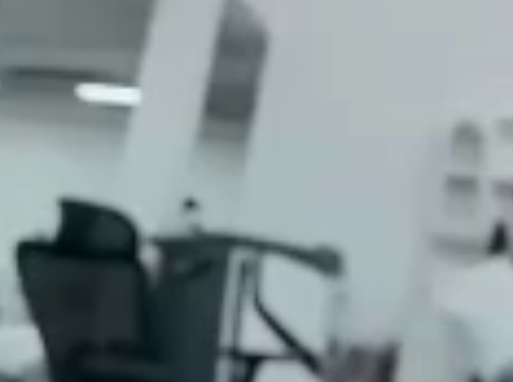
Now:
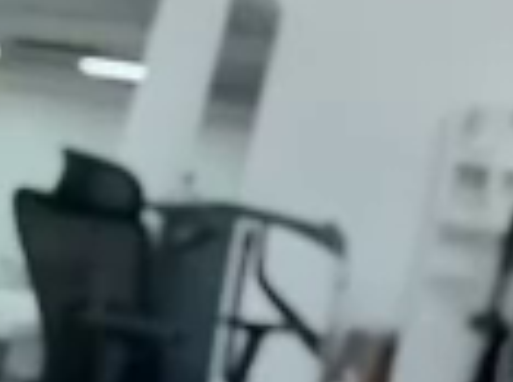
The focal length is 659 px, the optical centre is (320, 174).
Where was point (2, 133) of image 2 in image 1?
[4, 159]
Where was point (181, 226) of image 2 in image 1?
[179, 259]
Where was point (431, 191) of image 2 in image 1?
[425, 202]
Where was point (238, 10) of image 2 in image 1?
[227, 36]
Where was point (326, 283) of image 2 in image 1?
[323, 305]
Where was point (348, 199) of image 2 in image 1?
[343, 217]
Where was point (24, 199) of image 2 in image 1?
[25, 250]
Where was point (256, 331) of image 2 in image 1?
[256, 360]
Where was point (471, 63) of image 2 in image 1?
[456, 75]
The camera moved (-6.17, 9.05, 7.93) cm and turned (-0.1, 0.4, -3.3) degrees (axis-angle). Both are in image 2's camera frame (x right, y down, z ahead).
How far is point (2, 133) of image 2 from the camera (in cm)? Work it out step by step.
Match in image 1: (4, 159)
Lens distortion: too large to triangulate
Estimated depth ≈ 569.5 cm
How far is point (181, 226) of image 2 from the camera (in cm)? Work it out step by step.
Match in image 1: (179, 259)
Lens distortion: small
Corrected for the turn = (179, 259) rotated by (0.1, -0.4, 3.3) degrees = (170, 250)
Shift in y = 250 - 226 = 24 px
Pixels from centre = 250 - 174 = 76 px
Depth = (focal length * move down - pixels from centre * move ahead) / shift = (659 * 9.05 - 76 * 7.93) / 24 = (5963.95 - 602.68) / 24 = 5361.27 / 24 = 223.4 cm
